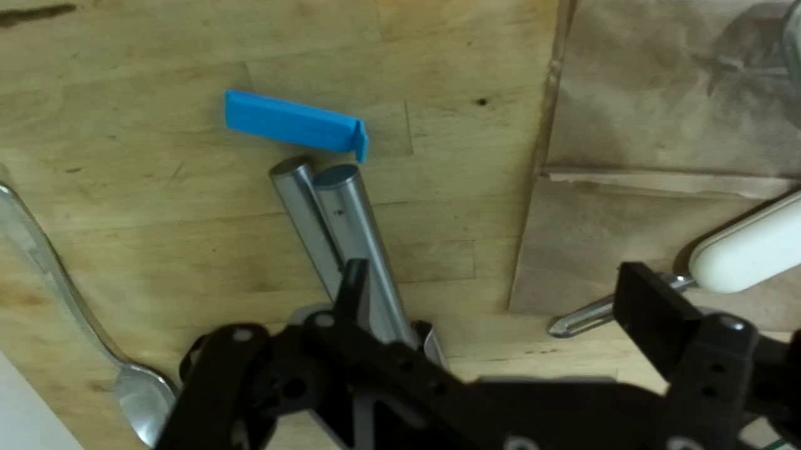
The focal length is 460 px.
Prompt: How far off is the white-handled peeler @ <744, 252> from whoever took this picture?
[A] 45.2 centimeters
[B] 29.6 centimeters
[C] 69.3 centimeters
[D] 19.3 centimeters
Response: D

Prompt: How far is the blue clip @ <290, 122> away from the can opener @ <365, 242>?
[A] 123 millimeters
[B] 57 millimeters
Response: B

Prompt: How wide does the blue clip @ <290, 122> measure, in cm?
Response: 1.6 centimeters

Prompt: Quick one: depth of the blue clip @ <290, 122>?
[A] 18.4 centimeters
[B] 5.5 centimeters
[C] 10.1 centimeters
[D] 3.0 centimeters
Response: A

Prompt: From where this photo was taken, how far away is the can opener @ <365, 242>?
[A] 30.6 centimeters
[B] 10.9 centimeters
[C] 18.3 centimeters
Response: C

